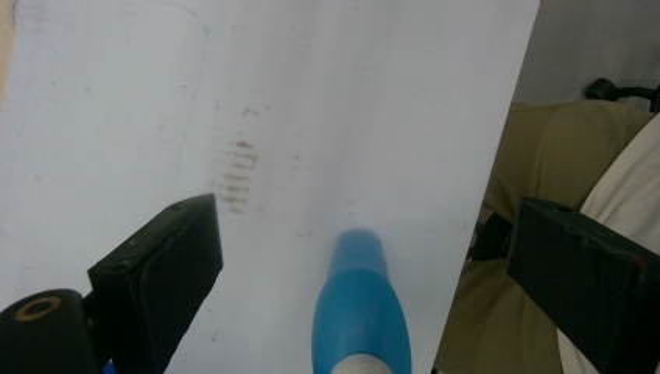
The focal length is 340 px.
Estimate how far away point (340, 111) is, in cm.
32.8
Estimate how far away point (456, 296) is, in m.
0.463
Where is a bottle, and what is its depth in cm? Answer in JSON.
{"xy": [358, 310], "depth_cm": 17.3}
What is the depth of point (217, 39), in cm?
33.3
